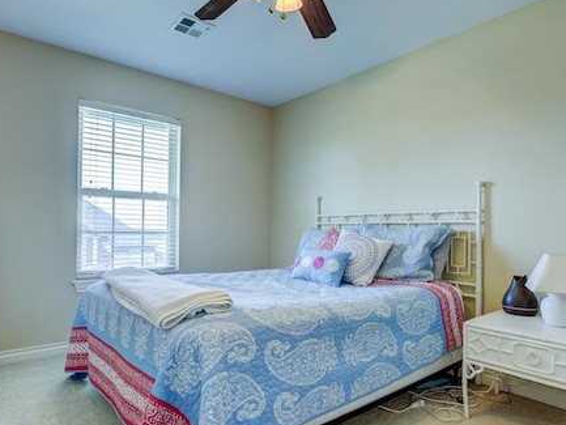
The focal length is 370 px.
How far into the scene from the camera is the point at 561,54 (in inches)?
95.9

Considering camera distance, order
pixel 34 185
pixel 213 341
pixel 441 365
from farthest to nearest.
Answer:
pixel 34 185 > pixel 441 365 > pixel 213 341

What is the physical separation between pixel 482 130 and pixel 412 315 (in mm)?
1525

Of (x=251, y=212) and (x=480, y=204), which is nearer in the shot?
(x=480, y=204)

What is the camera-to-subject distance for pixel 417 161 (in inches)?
123

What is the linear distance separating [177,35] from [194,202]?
1604 millimetres

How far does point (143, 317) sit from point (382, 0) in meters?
2.41

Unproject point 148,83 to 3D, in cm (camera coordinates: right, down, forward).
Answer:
(-132, -125, 362)

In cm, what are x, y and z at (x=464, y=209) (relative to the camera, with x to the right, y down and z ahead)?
(136, -1, 281)

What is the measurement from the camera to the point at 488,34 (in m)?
2.76

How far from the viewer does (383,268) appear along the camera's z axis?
271 centimetres

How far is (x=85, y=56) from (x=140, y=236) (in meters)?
1.67

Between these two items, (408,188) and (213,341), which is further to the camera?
(408,188)

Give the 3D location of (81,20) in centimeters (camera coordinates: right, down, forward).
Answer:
(-148, -140, 273)

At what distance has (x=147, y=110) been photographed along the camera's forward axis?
359 centimetres

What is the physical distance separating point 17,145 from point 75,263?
105 centimetres

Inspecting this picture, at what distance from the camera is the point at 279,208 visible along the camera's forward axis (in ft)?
14.6

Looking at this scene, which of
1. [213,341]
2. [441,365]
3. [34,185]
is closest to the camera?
[213,341]

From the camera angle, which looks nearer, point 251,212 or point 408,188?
point 408,188

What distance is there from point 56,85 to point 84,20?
2.27ft

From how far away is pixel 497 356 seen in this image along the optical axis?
2.00m

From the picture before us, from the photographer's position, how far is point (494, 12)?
2.65 metres

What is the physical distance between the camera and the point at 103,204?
3.34 m
